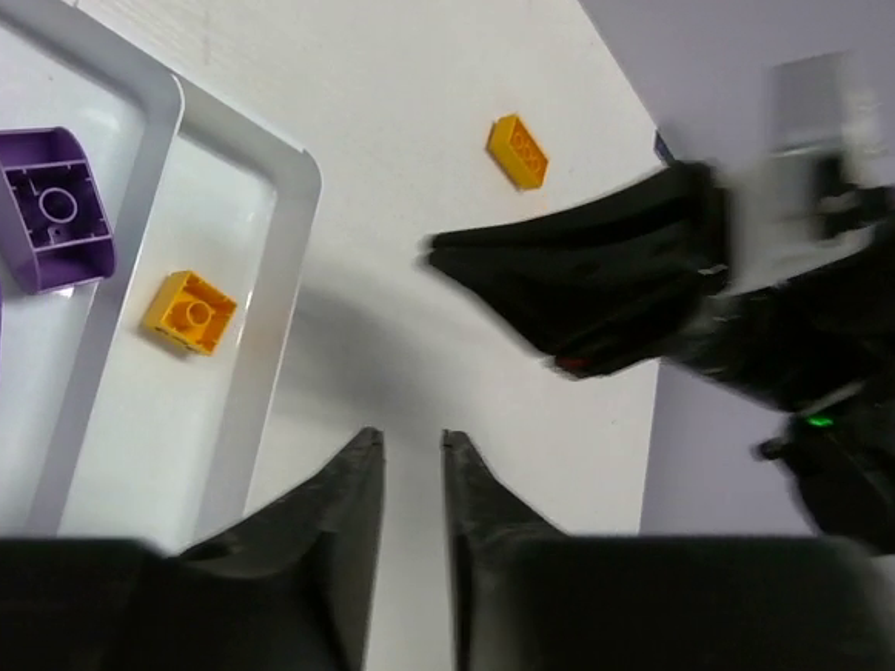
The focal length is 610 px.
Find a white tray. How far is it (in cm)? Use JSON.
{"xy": [117, 434], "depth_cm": 29.7}
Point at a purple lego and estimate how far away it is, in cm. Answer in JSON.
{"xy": [33, 176], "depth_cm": 23.0}
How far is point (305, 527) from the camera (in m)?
0.085
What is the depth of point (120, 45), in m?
0.258
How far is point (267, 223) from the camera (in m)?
0.356
